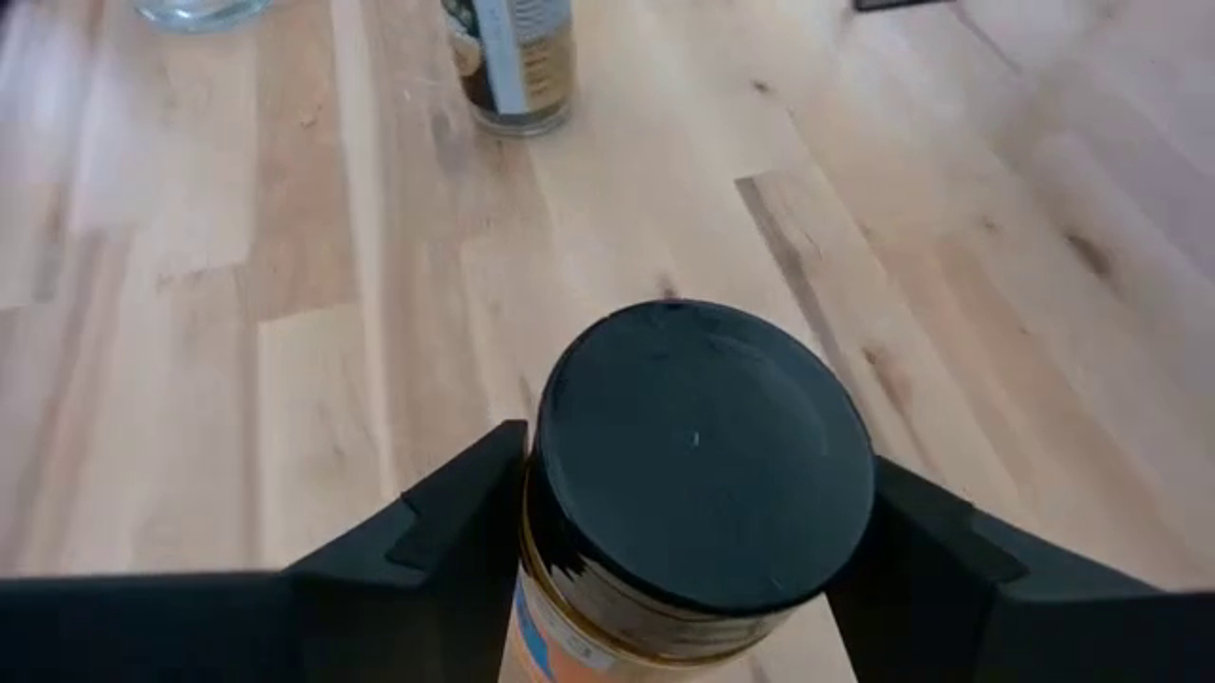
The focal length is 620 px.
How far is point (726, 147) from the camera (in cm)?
30.7
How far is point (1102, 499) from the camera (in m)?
0.22
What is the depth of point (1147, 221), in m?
0.28
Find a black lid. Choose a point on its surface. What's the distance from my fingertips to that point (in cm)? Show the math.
Where the fingertips would meet: pixel (670, 451), depth ≈ 10.9 cm
Black lid: pixel (703, 439), depth ≈ 7.6 cm
Forward = object depth - fingertip depth = 7.6 - 10.9 = -3.3 cm
Right of the fingertips ≈ 0.1 cm
Down from the fingertips ≈ -0.7 cm
Straight-line distance = √(forward² + right² + down²) = √((-3.3)² + 0.1² + (-0.7)²) = 3.4 cm
